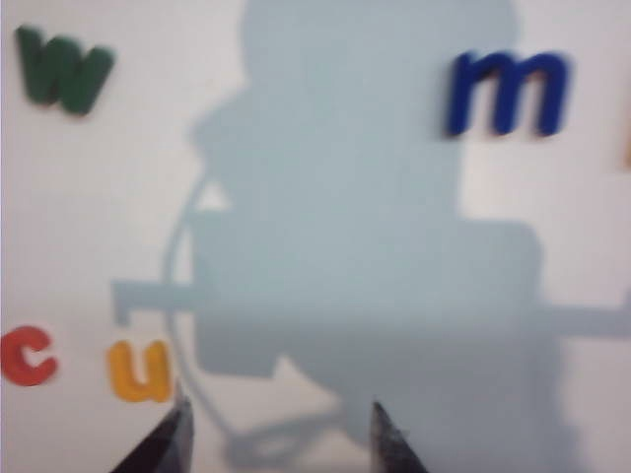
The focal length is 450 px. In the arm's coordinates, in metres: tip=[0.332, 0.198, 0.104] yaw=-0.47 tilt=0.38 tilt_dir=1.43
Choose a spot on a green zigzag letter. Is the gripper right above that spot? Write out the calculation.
Green zigzag letter: pixel (55, 73)
Spot straight below the gripper: (323, 303)
Gap right in the picture: about -0.089 m
Gap up in the picture: about 0.078 m
Picture right, in the arm's axes = (cos(yaw), sin(yaw)) = (cos(-0.47), sin(-0.47)) = (0.892, -0.453)
Picture up, in the arm's axes = (-sin(yaw), cos(yaw)) = (0.453, 0.892)
Move = gap right * picture right + gap up * picture up = -0.089 * (0.892, -0.453) + 0.078 * (0.453, 0.892) = (-0.044, 0.110) m
Target = tip + move = (0.332, 0.198) + (-0.044, 0.110) = (0.288, 0.308) m
Length of the move = sqrt((-0.044)^2 + 0.110^2) = 0.118 m
Lined up (within 0.02 m)? 0.118 >= 0.02, so no
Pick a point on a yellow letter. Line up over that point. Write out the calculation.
Yellow letter: pixel (156, 389)
Spot straight below the gripper: (323, 303)
Gap right in the picture: about -0.065 m
Gap up in the picture: about -0.038 m
Picture right, in the arm's axes = (cos(yaw), sin(yaw)) = (cos(-0.47), sin(-0.47)) = (0.892, -0.453)
Picture up, in the arm's axes = (-sin(yaw), cos(yaw)) = (0.453, 0.892)
Move = gap right * picture right + gap up * picture up = -0.065 * (0.892, -0.453) + (-0.038) * (0.453, 0.892) = (-0.075, -0.004) m
Target = tip + move = (0.332, 0.198) + (-0.075, -0.004) = (0.257, 0.194) m
Length of the move = sqrt((-0.075)^2 + (-0.004)^2) = 0.075 m
Lined up already (within 0.02 m)? 0.075 >= 0.02, so no
